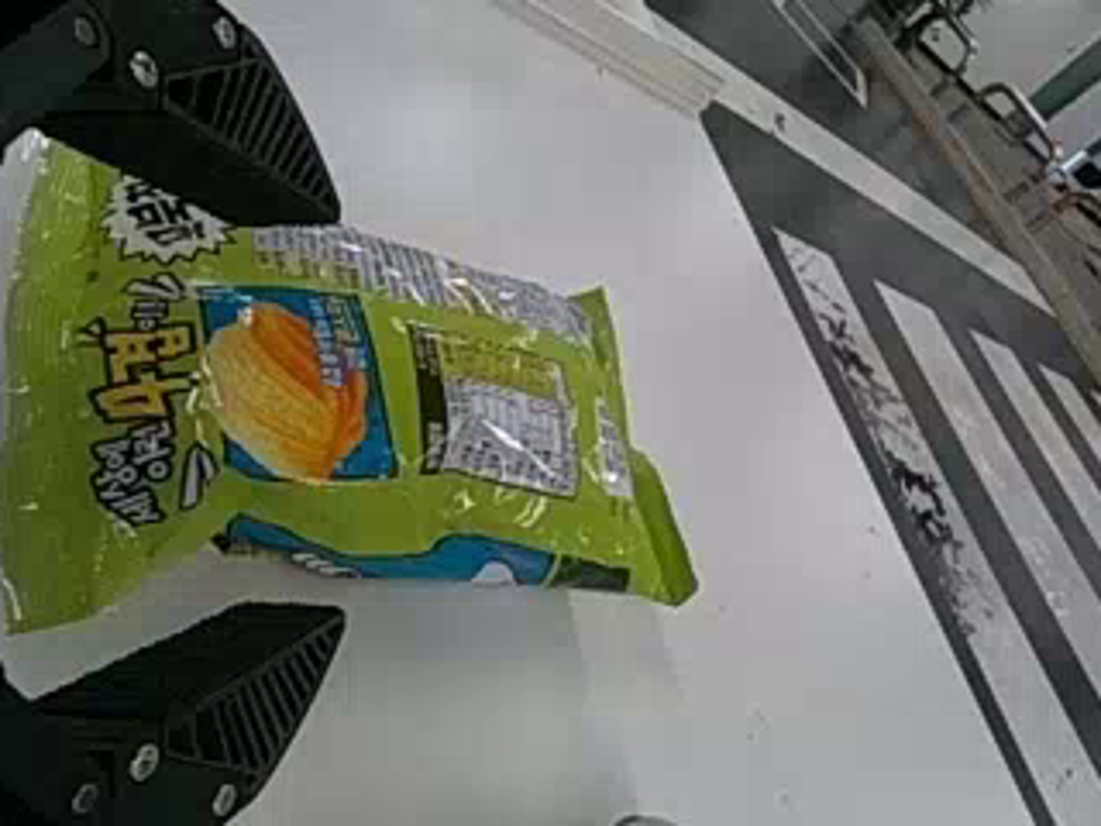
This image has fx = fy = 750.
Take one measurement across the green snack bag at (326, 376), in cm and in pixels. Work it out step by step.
True span ≈ 21.1 cm
Opposite edges: (10, 388), (619, 365)
Apparent span = √((619 − 10)² + (388 − 365)²) = 609 px
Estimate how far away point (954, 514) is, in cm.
255.1
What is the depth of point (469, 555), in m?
0.258
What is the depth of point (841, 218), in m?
3.628
